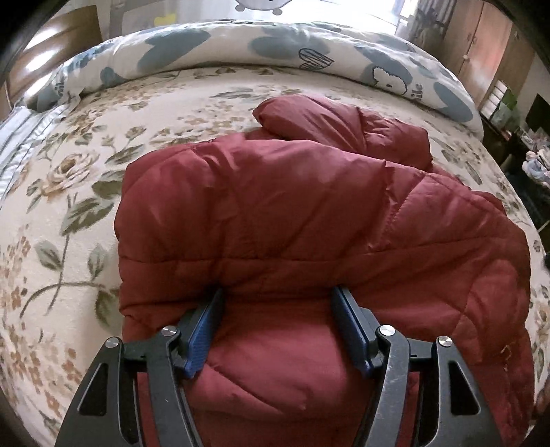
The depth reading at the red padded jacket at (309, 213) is 4.0 inches.
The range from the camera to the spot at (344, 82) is 18.9 inches.
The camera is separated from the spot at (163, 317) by 3.7 inches.
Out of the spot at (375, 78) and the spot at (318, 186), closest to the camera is the spot at (318, 186).
